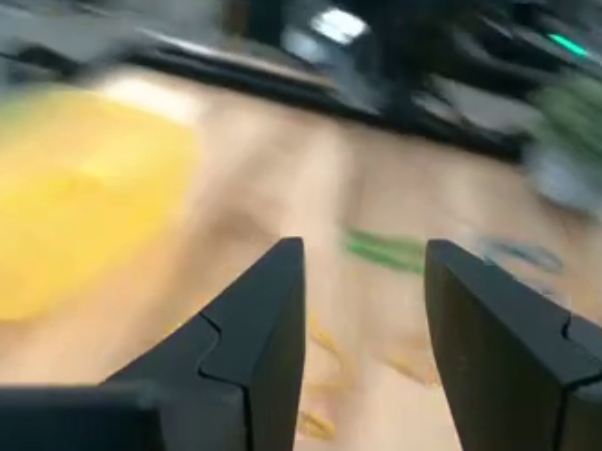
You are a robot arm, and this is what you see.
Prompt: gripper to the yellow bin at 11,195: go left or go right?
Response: Pretty sure it's left.

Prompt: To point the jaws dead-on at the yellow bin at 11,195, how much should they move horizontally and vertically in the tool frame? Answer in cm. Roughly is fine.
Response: Shift 18 centimeters to the left and 7 centimeters down.

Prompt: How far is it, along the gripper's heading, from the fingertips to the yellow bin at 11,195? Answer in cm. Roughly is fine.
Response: About 20 centimeters along the axis.

